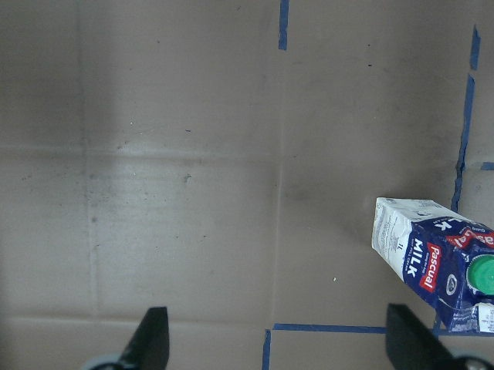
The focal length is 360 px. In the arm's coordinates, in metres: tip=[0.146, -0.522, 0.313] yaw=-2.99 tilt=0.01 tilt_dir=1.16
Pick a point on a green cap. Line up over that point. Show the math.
Green cap: pixel (481, 269)
Spot straight below the gripper: (260, 203)
Error right in the image ≈ 0.172 m
Error up in the image ≈ -0.028 m
Image right, in the arm's axes = (cos(yaw), sin(yaw)) = (cos(-2.99), sin(-2.99)) = (-0.989, -0.151)
Image up, in the arm's axes = (-sin(yaw), cos(yaw)) = (0.151, -0.989)
Move = error right × image right + error up × image up = 0.172 × (-0.989, -0.151) + (-0.028) × (0.151, -0.989) = (-0.174, 0.002) m
New position = tip + move = (0.146, -0.522) + (-0.174, 0.002) = (-0.028, -0.520) m
Length of the move = √((-0.174)² + 0.002²) = 0.174 m
Lined up before the move (within 0.02 m)? 0.174 ≥ 0.02, so no
